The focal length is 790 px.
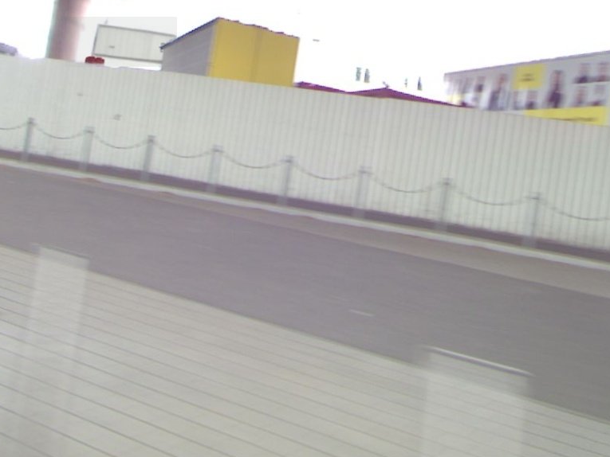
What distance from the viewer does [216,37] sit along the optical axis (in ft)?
71.2

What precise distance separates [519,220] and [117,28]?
2511 inches

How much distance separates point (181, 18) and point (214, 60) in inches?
2127

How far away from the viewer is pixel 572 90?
1835 cm

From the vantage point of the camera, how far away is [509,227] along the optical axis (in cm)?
1690

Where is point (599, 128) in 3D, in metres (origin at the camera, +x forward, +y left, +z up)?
(16.19, -6.21, 2.03)

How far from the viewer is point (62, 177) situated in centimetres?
1578

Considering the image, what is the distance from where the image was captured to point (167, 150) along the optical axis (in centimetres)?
1972

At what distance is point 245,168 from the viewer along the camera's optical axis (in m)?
19.0

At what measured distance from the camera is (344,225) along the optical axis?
45.1 feet

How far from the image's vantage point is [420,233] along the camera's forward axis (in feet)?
43.9

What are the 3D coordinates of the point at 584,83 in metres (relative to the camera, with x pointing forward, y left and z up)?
(18.08, -6.59, 3.30)

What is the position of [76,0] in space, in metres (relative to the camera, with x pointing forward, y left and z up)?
(40.45, 11.77, 11.41)

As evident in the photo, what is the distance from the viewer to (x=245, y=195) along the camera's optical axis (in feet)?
57.2
